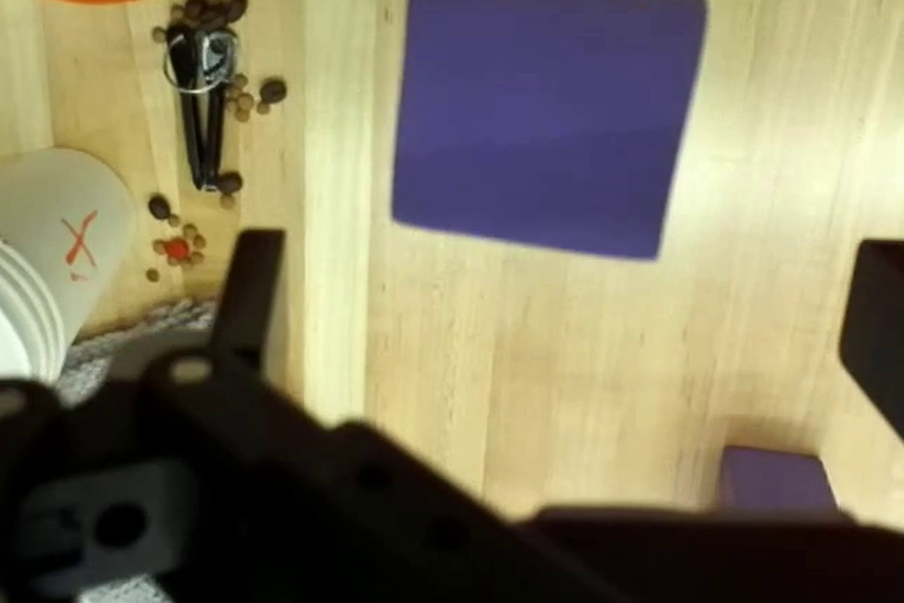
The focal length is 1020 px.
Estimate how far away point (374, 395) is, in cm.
43.5
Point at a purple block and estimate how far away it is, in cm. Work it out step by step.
Pixel: (769, 482)
Opposite edges: (718, 478), (829, 483)
Size in pixels = sqrt((829 - 718)^2 + (483 - 478)^2) = 111 px
Real size ≈ 4.1 cm
Depth = focal length * real size / size in pixels = 1020 * 4.1 / 111 = 37.7 cm
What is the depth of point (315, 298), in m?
0.422
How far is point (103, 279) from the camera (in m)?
0.388
